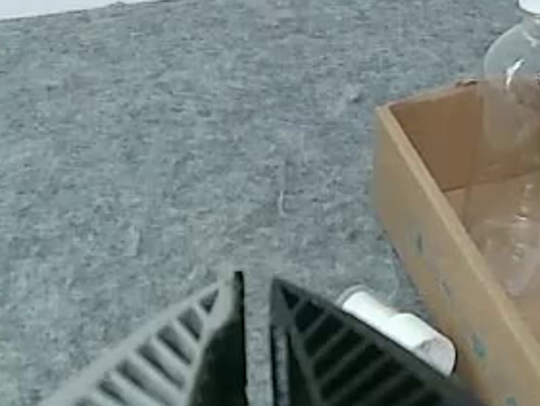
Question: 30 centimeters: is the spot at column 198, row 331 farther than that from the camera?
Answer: Nope

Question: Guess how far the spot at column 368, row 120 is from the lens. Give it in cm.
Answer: 48.0 centimeters

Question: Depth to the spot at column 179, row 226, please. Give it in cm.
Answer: 42.6 centimeters

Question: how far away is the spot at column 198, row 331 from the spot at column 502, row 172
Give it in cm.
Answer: 27.0 centimeters

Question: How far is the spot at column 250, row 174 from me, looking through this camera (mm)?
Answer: 450 millimeters

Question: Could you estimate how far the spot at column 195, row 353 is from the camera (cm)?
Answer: 11.1 centimeters

